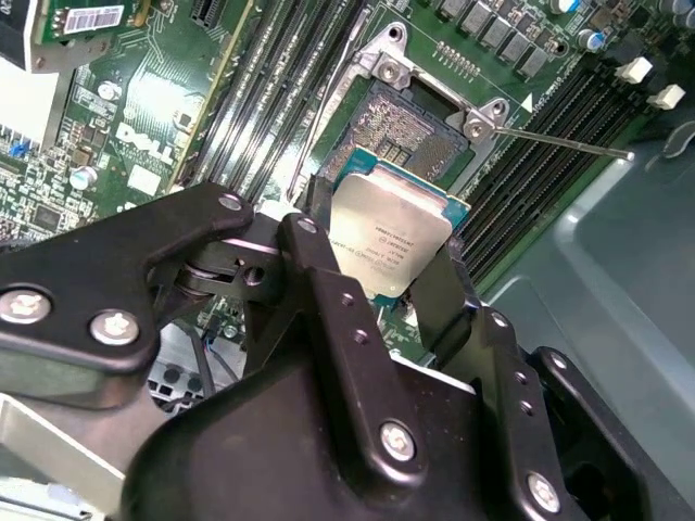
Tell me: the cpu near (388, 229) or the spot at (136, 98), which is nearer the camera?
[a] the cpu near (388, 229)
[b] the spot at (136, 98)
[a] the cpu near (388, 229)
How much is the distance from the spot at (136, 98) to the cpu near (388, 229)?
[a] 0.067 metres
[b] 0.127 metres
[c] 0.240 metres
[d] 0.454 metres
[b] 0.127 metres
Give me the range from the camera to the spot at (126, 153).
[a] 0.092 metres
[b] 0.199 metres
[b] 0.199 metres
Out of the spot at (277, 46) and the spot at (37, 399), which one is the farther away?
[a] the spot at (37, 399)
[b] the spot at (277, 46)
[b] the spot at (277, 46)
